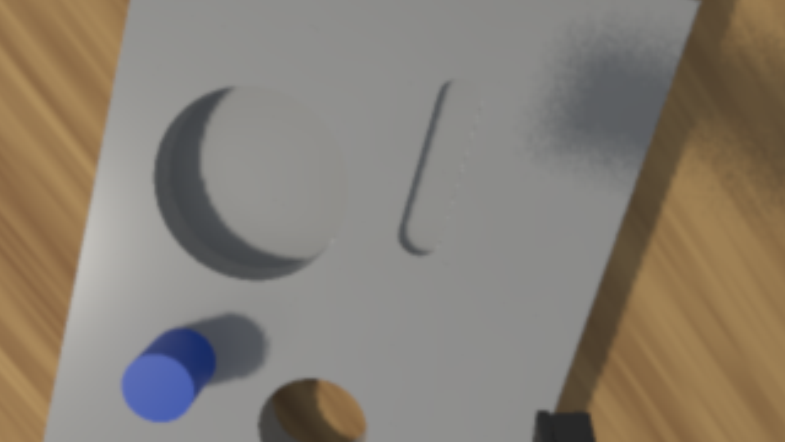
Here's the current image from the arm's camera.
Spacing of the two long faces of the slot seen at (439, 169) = 1 centimeter
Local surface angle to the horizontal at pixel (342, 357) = 0°
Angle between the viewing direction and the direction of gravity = 12°
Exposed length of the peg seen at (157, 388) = 2 centimeters
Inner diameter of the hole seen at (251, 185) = 5 centimeters
